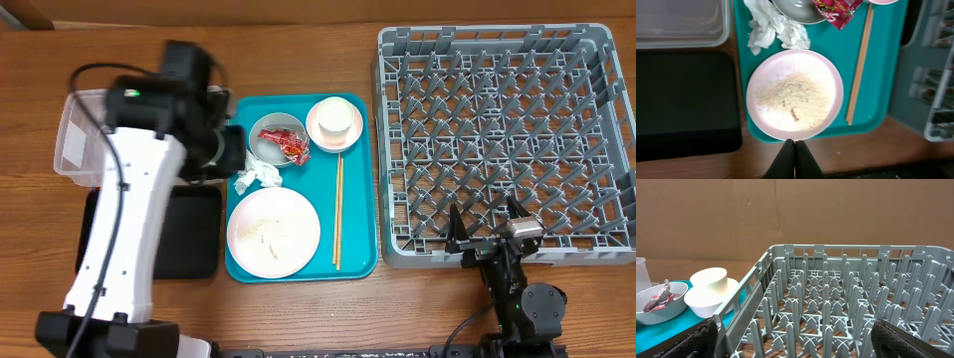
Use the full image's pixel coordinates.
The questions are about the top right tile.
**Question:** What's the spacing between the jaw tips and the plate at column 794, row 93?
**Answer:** 0.222 meters

